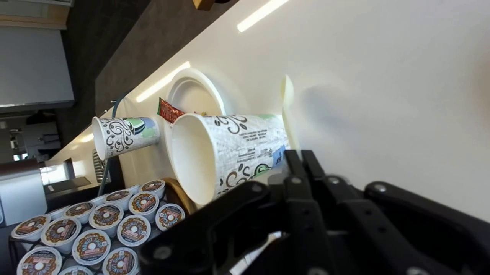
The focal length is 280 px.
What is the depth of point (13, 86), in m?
5.075
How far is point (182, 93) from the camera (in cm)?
48.7
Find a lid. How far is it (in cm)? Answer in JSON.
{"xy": [41, 262], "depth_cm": 39.1}
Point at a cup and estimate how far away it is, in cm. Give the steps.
Pixel: (123, 134)
Opposite edges: (94, 140), (154, 120)
Span in pixels = sqrt((154 - 94)**2 + (140 - 120)**2) = 63 px
Physical span ~ 12.8 cm
Distance from the camera = focal length * physical span / span in pixels = 280 * 12.8 / 63 = 56.9 cm
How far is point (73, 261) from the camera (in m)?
0.411
